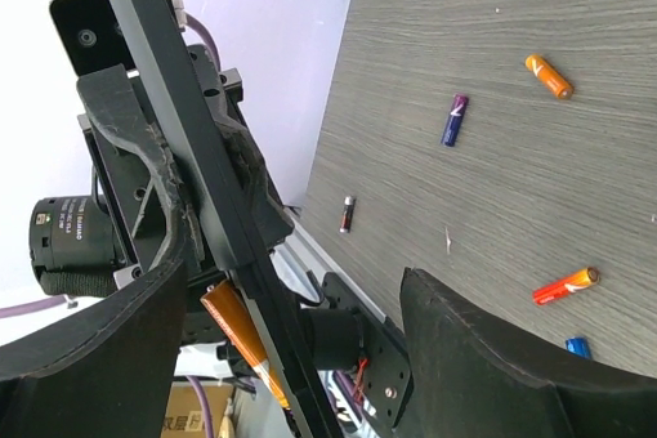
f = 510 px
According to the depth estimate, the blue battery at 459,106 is 41.2 cm from the camera.
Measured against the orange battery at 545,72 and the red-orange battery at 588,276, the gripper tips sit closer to the red-orange battery.
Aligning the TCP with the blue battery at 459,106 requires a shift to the right.
